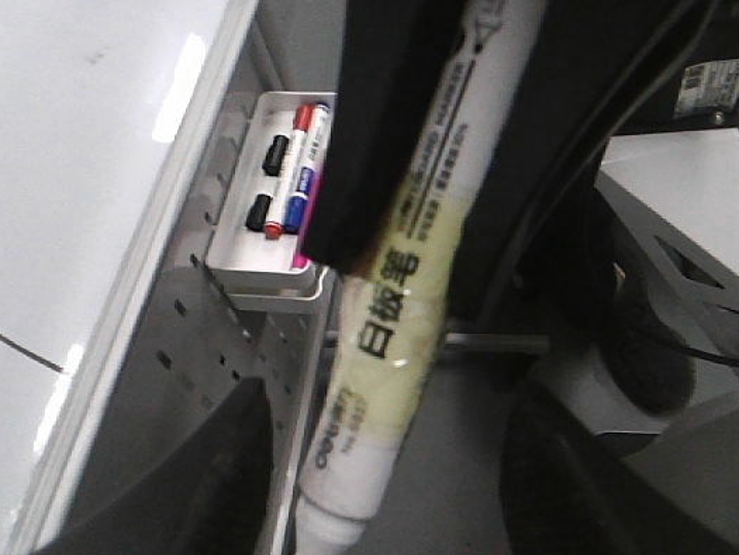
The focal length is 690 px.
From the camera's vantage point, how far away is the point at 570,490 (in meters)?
0.09

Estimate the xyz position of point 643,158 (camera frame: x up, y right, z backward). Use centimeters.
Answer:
(8.7, 20.0, -49.7)

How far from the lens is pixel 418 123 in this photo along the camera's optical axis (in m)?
0.11

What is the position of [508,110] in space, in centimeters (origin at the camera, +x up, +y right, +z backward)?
(2.6, 2.1, -10.4)

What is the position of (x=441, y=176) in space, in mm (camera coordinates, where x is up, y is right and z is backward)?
(16, 11, -107)

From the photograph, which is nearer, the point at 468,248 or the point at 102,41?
the point at 468,248

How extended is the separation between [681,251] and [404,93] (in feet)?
1.47

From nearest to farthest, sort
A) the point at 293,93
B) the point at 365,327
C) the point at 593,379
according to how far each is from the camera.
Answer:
the point at 365,327 < the point at 293,93 < the point at 593,379

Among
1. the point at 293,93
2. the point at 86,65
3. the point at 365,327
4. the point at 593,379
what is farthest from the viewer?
the point at 593,379

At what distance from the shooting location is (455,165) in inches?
4.17

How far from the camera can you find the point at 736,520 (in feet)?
1.92

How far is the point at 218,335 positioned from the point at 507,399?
715 mm

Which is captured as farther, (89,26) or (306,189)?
(306,189)

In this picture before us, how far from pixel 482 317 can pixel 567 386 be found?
1.13 m

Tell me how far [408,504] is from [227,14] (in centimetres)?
85.9

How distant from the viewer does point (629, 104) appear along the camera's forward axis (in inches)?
4.37

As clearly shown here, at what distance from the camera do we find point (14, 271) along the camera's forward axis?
34.8cm

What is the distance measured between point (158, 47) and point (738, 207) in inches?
16.12

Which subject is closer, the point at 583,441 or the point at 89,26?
the point at 583,441

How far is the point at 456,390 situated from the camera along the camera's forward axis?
1212mm

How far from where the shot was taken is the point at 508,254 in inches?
4.18

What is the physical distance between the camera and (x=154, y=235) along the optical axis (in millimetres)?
391
